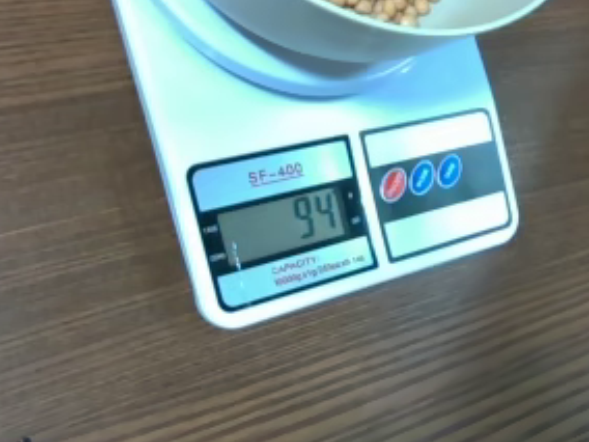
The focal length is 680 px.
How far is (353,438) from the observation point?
27.4cm

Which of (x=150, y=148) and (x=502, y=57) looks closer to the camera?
(x=150, y=148)

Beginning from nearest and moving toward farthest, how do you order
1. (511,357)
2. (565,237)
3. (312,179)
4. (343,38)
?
(343,38), (312,179), (511,357), (565,237)

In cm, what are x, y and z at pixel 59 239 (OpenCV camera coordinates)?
(-8.4, 0.7, 25.3)

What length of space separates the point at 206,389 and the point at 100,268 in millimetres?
59

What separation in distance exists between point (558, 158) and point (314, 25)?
18.8cm

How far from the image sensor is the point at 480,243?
293mm

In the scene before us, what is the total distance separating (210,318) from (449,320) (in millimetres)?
111

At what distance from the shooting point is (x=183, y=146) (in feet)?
0.82

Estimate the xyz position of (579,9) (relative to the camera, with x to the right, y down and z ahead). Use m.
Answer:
(0.157, -0.117, 0.360)

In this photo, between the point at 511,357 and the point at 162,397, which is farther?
the point at 511,357

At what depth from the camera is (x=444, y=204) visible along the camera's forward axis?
0.29 m

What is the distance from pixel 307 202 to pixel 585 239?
0.523 feet

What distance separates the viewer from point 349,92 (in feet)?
0.89

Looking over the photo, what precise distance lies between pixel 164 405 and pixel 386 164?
0.421 feet

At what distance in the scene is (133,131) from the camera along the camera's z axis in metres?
0.27

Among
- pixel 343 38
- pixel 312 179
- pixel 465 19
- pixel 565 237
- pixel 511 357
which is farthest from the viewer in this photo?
pixel 565 237

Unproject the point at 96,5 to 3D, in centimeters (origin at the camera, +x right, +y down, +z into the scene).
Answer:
(-7.5, -8.3, 27.3)

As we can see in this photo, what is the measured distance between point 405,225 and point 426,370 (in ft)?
0.21

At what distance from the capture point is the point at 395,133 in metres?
0.28

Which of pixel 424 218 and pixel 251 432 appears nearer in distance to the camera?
pixel 251 432

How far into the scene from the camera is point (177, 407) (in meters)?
0.25

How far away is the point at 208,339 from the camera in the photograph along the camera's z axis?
26.2 centimetres
